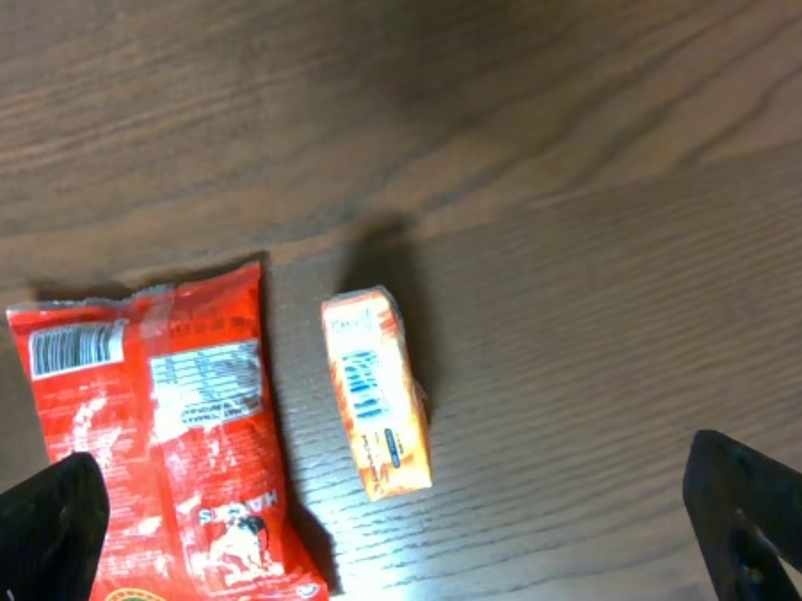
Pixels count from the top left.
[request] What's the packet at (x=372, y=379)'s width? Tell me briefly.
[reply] In reality, the packet at (x=372, y=379) is 1.1 inches wide.
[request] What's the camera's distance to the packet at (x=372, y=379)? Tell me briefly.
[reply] Measured from the camera, the packet at (x=372, y=379) is 8.2 inches away.
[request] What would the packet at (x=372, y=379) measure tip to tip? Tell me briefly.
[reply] Measured end to end, the packet at (x=372, y=379) is approximately 3.0 inches.
